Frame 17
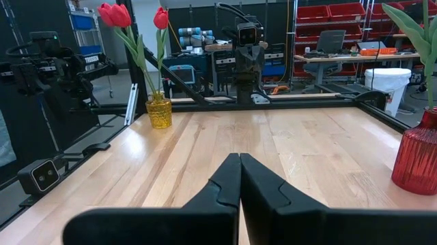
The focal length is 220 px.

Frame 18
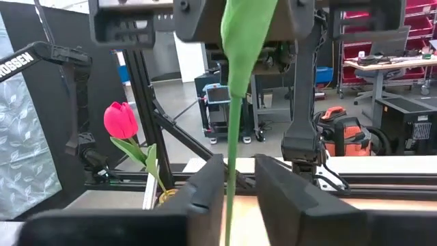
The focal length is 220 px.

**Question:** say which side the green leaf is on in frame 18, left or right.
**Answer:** left

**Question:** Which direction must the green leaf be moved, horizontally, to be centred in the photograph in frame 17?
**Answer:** left

